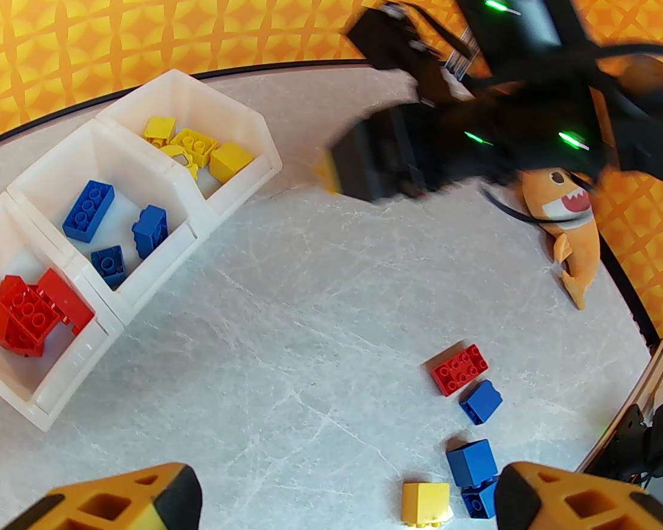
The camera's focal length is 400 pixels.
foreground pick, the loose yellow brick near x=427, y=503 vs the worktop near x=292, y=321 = loose yellow brick
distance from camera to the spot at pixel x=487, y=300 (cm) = 46
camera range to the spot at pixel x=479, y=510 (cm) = 31
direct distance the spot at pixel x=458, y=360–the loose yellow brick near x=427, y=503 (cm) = 15
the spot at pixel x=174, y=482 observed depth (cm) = 7
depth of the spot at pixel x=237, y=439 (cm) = 31
